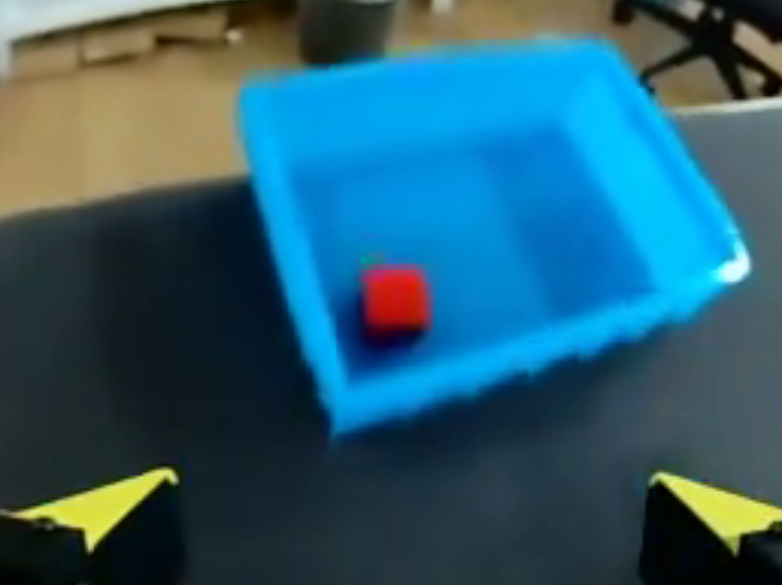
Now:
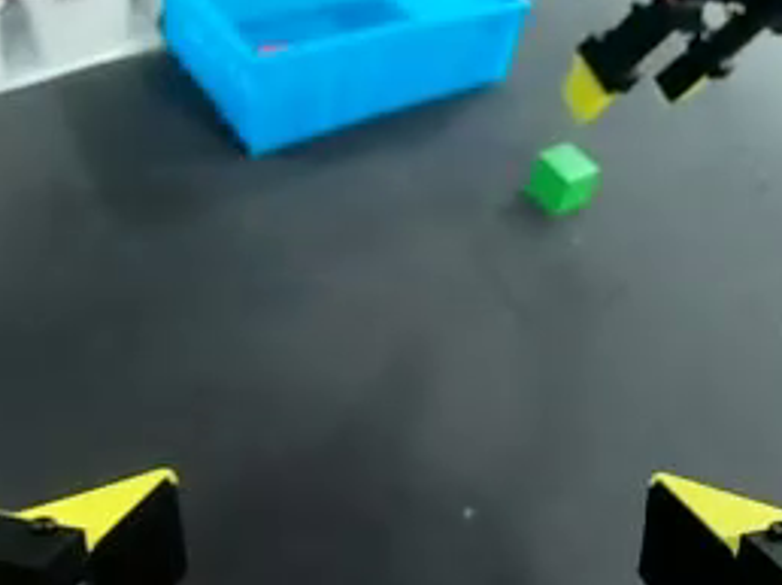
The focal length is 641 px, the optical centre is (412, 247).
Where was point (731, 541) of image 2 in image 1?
on the gripper
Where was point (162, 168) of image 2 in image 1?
[214, 436]
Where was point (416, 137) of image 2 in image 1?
[552, 431]
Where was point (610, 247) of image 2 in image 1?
out of view
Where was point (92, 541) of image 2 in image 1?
on the gripper
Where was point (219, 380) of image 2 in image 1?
out of view
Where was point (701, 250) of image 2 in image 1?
out of view
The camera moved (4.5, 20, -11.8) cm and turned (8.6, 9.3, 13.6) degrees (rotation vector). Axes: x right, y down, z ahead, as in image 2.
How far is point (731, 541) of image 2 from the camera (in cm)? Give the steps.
Same point in image 1: it moves with the camera, so can't triangulate
Depth by eye ≈ 7.8 cm
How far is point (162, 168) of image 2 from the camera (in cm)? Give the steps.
Same point in image 1: (214, 436)
Lens distortion: too large to triangulate
Depth by eye ≈ 36.4 cm
